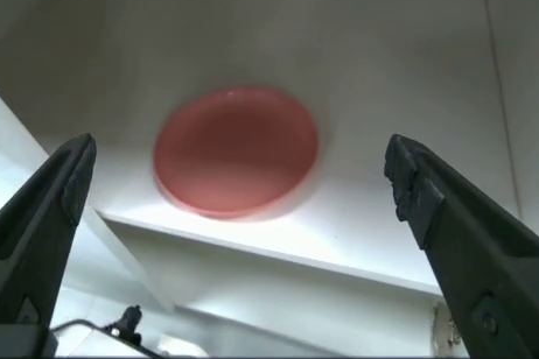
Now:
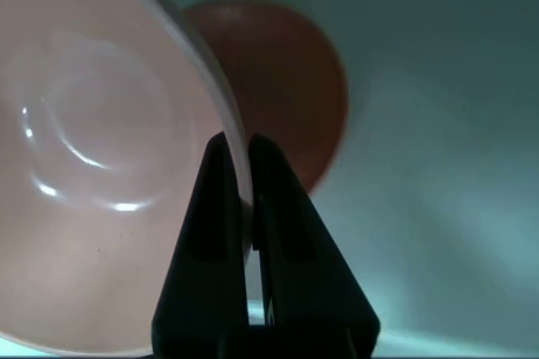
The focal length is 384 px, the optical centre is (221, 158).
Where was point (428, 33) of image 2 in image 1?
[368, 121]
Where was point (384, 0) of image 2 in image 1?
[350, 103]
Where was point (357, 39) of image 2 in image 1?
[335, 118]
